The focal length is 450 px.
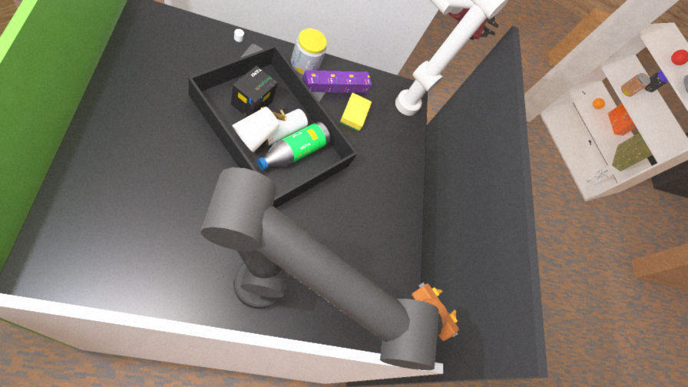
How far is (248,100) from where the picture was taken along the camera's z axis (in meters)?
1.122

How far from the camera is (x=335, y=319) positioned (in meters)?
1.045

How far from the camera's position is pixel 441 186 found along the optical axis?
1.402 meters

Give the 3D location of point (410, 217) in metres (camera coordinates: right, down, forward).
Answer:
(0.181, 0.066, 1.216)

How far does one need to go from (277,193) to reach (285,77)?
34.7 centimetres

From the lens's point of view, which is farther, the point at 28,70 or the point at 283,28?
the point at 283,28

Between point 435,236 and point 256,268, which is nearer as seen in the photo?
point 256,268

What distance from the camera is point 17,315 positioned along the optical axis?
34.50 inches

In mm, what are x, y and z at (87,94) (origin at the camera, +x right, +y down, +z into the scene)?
(-625, -242, 1085)

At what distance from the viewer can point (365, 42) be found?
5.608 ft

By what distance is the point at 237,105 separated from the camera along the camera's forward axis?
3.840ft

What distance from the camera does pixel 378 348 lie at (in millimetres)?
1048

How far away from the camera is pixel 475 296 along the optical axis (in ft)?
3.531

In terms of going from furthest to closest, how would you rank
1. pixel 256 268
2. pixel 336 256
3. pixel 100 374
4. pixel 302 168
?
1. pixel 100 374
2. pixel 302 168
3. pixel 256 268
4. pixel 336 256

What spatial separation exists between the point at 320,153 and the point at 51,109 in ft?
2.042

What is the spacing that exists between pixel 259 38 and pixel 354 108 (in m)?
0.352

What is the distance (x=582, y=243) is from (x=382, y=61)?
1.636 meters

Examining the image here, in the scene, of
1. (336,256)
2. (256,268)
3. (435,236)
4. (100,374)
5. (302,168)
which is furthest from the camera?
(100,374)

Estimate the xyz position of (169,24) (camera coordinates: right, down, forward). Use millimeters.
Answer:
(-483, -469, 1235)

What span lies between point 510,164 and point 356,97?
0.473m

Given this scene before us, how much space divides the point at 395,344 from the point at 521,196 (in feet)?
1.605

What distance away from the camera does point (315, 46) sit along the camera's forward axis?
1.217 m
